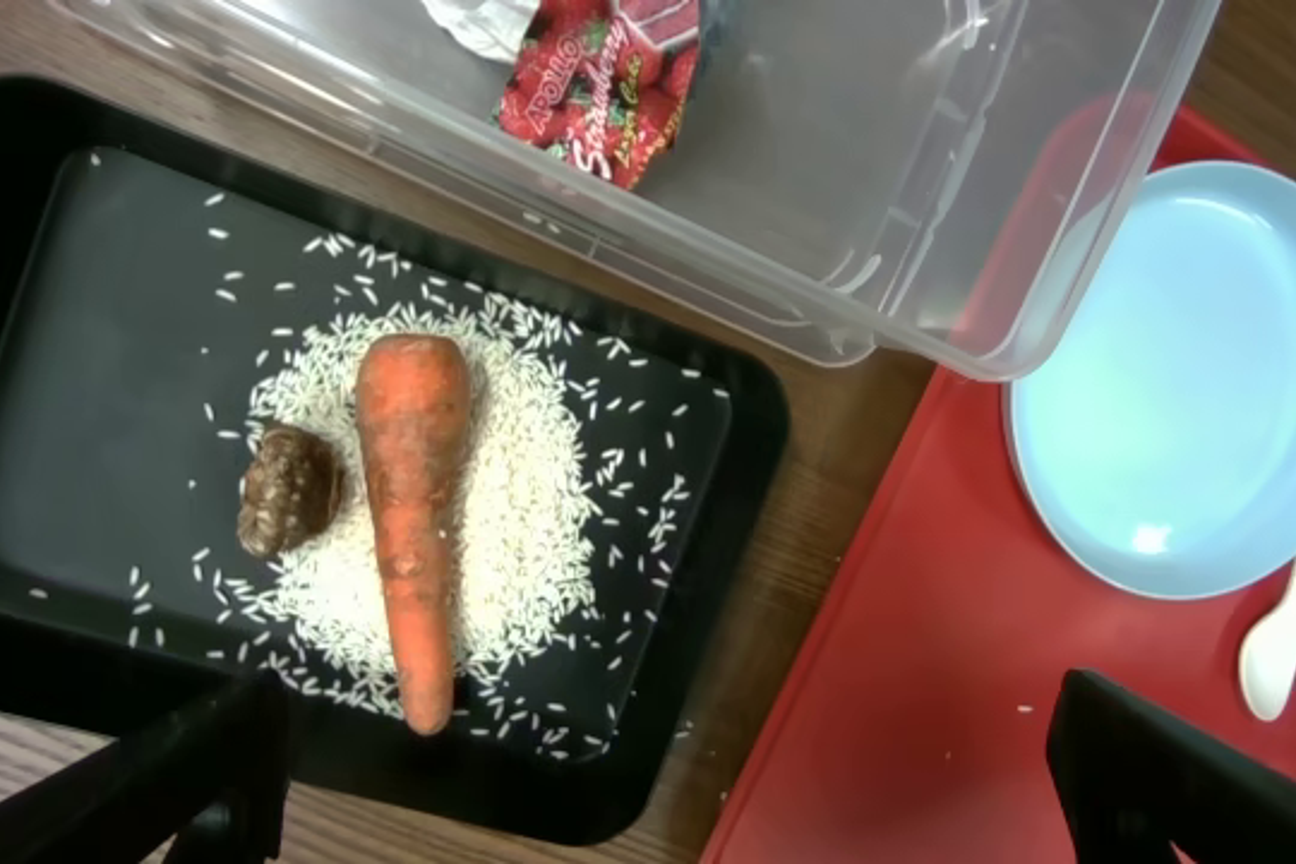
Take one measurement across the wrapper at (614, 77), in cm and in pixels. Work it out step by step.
Actual size ≈ 5.7 cm
Endpoints: (521, 43), (685, 104)
Size in the image = √((685 − 521)² + (104 − 43)²) = 175 px
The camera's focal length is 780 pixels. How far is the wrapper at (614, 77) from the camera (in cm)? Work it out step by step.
Depth = focal length × actual size ÷ size in the image = 780 × 5.7 ÷ 175 = 25.4 cm
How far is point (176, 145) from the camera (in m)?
0.256
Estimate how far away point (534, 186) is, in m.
0.270
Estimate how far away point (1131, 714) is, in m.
0.080
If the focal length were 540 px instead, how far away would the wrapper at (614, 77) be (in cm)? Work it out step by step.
Depth = focal length × actual size ÷ size in the image = 540 × 5.7 ÷ 175 = 17.6 cm
